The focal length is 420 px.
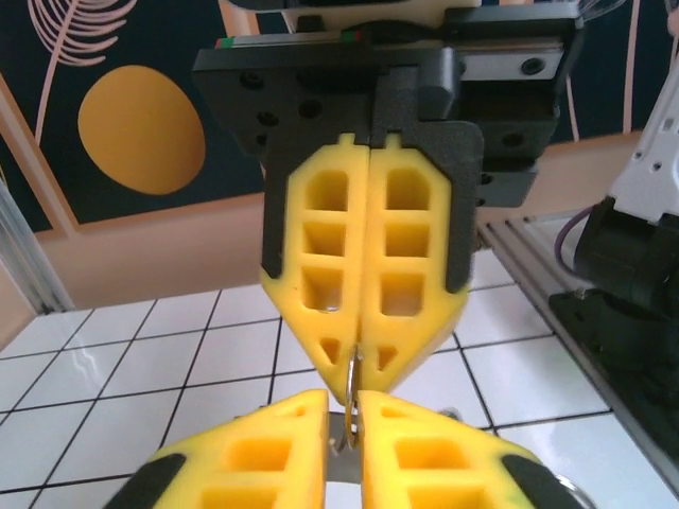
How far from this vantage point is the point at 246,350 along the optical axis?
49.1cm

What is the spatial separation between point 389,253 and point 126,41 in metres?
0.594

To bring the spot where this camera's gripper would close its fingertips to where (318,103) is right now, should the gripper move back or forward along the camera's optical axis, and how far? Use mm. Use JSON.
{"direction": "forward", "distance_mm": 19}

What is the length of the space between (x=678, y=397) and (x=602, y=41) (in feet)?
1.509

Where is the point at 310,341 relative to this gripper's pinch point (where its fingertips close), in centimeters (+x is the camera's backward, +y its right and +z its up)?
(-0.8, -0.8, 1.4)

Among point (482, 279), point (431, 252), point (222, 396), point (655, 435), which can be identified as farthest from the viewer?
point (482, 279)

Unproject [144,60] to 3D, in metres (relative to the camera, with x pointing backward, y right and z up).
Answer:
(-0.555, -0.257, 0.262)

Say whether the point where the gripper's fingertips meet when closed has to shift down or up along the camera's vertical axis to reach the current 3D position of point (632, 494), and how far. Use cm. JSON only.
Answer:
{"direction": "down", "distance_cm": 13.1}

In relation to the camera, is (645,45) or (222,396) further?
(645,45)

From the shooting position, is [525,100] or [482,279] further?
[482,279]

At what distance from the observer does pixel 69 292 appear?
2.352ft

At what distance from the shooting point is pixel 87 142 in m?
0.603

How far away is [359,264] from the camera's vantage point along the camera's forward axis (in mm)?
100

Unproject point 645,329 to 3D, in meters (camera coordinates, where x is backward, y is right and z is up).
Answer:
(-0.345, 0.256, -0.060)

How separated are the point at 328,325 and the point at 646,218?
31.2 centimetres

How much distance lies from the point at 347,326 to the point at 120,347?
53.1cm

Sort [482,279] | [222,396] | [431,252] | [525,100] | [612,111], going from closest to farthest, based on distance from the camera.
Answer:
[431,252] < [525,100] < [222,396] < [482,279] < [612,111]

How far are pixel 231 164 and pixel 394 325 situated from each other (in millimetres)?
570

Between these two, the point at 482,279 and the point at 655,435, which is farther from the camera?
the point at 482,279

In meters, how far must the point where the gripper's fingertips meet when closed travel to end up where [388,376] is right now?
0.013

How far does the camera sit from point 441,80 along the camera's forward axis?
0.329ft

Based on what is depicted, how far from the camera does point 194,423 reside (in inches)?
16.03

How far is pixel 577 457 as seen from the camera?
1.040 ft

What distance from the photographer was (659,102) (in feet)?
1.001

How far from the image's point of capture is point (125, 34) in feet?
1.772

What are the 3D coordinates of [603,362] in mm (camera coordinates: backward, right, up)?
(-382, 244, -97)

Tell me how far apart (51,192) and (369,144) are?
69.8cm
